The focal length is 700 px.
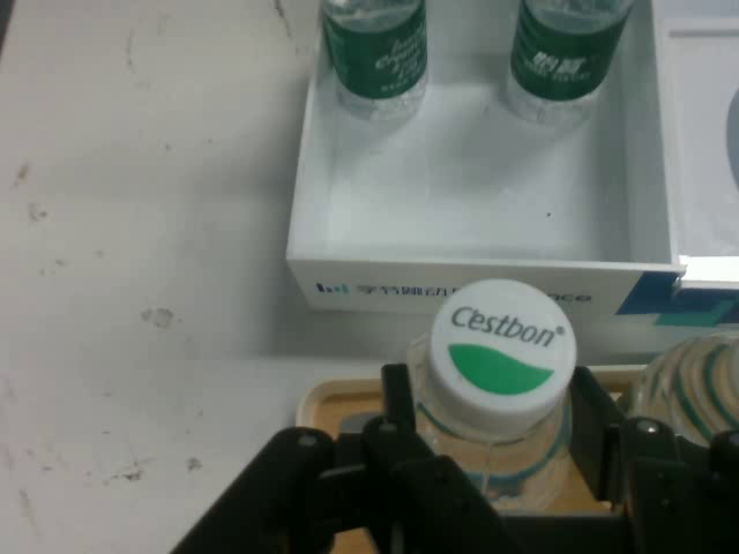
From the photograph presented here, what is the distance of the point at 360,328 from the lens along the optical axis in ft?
1.395

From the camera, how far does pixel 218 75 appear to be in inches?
20.09

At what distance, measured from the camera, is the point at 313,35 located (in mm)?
514

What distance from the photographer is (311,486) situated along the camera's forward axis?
12.4cm

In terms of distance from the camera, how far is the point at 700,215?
353 millimetres

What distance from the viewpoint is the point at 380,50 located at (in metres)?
0.402

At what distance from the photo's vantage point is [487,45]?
0.483 meters

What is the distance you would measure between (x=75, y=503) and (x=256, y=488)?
341mm

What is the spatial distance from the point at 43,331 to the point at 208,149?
16.1 centimetres

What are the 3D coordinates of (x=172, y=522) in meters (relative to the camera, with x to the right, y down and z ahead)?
(-0.111, 0.138, 0.395)

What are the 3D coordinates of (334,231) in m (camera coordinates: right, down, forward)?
(-0.023, -0.029, 0.450)

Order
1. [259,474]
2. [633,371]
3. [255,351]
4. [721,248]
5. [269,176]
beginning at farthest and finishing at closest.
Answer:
[269,176], [255,351], [633,371], [721,248], [259,474]

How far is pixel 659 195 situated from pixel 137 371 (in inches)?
12.46

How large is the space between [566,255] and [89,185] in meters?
0.323

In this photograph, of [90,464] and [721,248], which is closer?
[721,248]

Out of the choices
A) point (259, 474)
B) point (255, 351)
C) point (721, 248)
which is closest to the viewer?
point (259, 474)

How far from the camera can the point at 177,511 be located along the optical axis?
0.397 meters

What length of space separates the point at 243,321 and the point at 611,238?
0.232m

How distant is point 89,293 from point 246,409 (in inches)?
5.26

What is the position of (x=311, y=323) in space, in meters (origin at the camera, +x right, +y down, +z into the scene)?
(-0.036, 0.029, 0.430)

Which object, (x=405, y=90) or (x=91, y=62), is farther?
(x=91, y=62)

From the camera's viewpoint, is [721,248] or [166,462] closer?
[721,248]

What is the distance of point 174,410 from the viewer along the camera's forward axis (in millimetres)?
419
